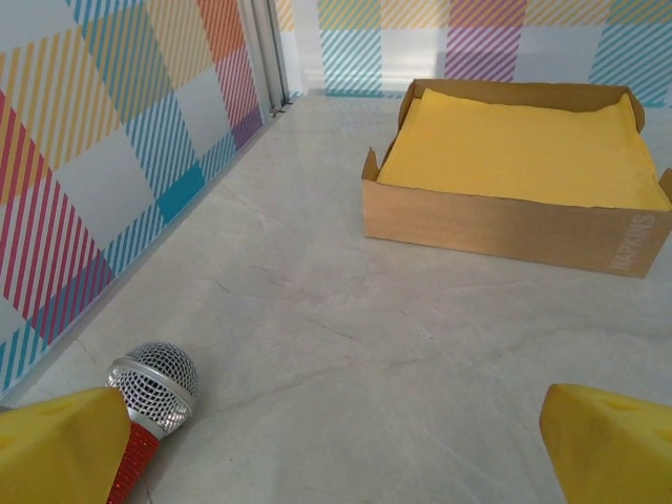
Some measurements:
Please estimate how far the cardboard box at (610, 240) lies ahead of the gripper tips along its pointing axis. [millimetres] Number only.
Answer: 182
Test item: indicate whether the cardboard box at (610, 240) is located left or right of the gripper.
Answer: right
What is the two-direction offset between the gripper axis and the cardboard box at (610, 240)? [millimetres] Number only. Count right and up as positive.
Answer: [188, -40]
